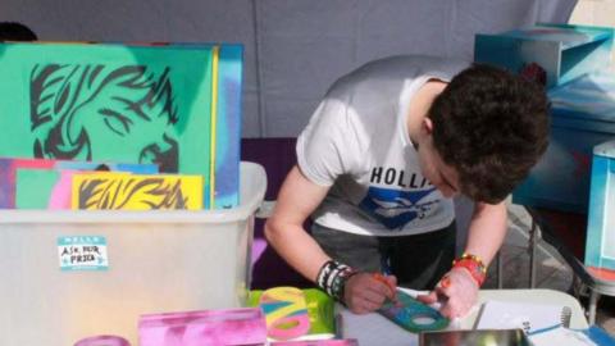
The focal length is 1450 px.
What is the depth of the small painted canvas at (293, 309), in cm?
302.2
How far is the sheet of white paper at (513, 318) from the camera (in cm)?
296.4
